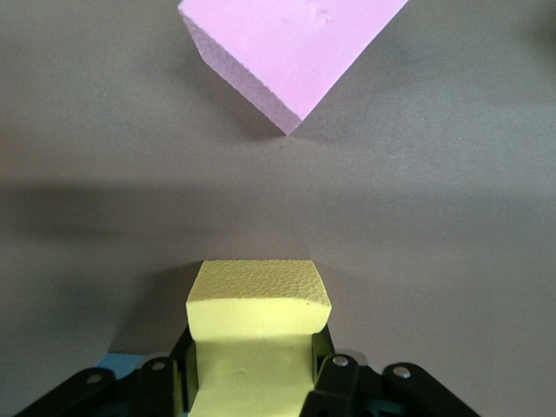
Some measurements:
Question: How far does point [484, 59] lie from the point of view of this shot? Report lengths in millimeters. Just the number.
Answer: 184

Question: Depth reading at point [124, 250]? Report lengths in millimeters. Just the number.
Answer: 186

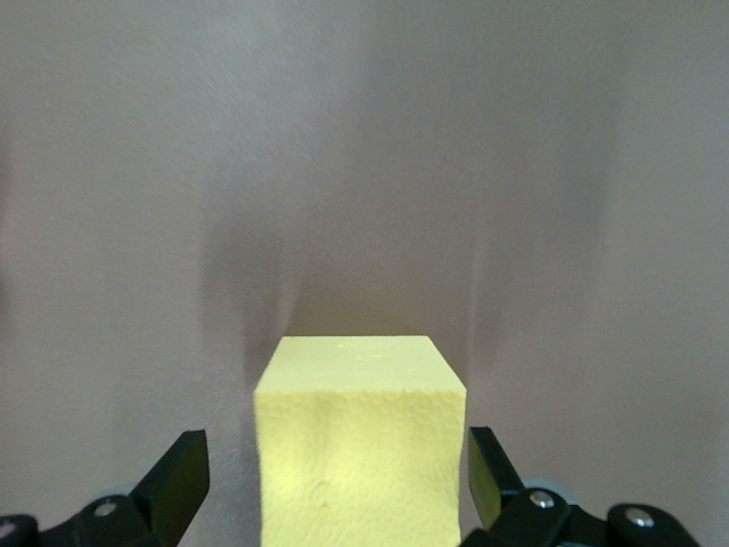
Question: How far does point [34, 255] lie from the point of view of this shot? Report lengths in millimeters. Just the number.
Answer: 172

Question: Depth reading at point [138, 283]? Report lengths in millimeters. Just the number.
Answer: 175

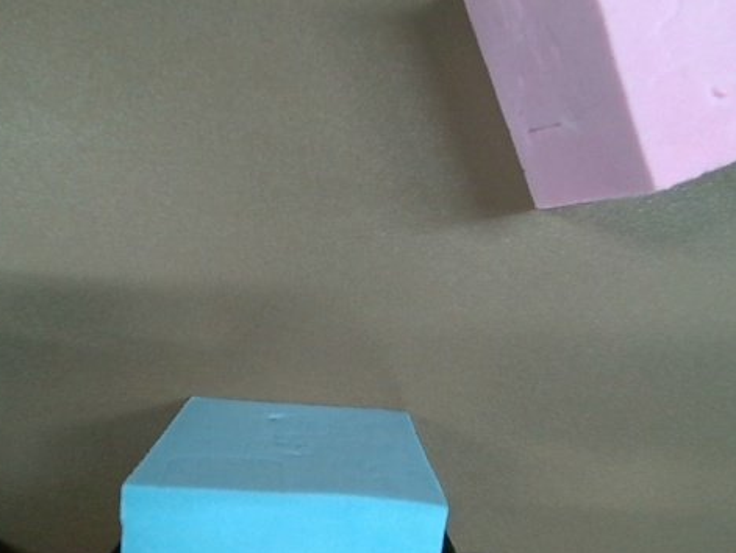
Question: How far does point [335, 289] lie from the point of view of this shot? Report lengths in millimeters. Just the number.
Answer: 165

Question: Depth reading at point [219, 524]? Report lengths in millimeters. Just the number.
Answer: 108

